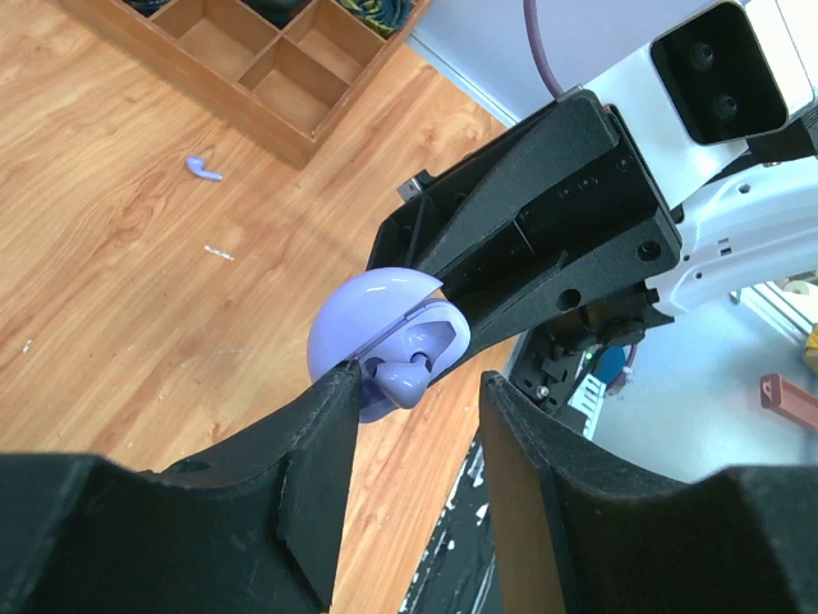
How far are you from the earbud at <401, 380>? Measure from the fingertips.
0.005 meters

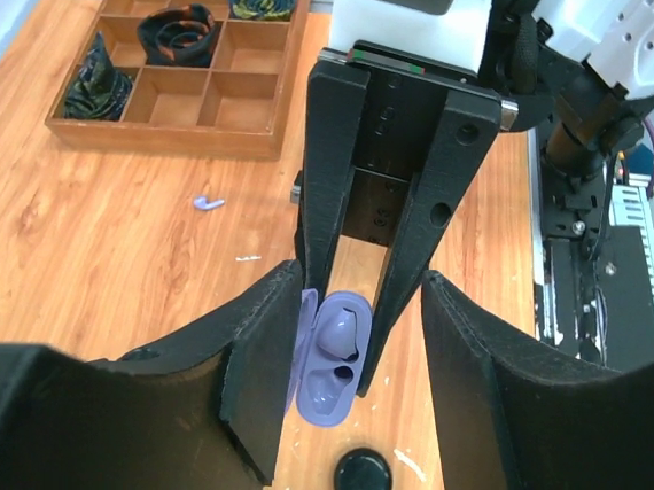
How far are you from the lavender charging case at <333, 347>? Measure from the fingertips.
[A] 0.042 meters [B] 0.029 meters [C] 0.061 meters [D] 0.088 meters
[B]

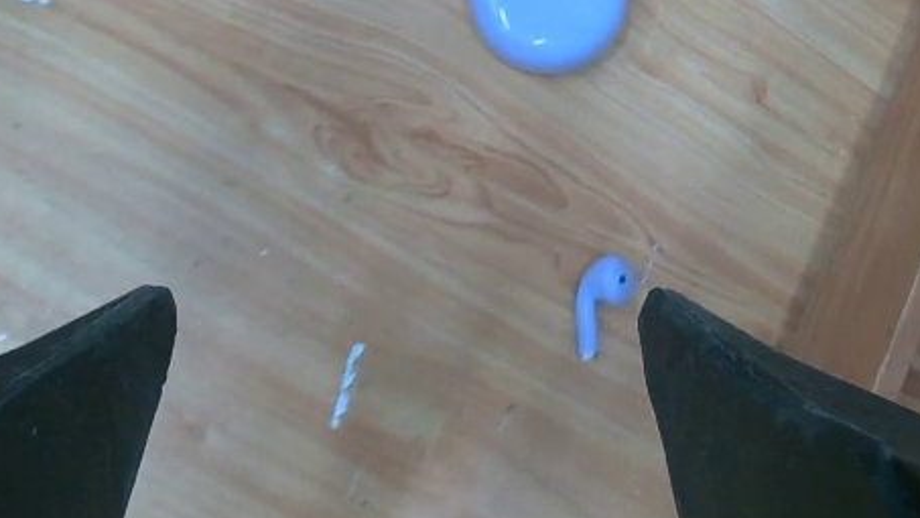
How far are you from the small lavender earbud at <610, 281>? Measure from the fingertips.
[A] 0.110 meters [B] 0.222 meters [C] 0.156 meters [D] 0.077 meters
[A]

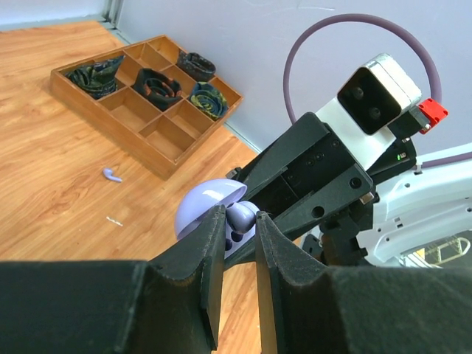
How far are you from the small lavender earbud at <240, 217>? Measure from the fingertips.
0.012 meters

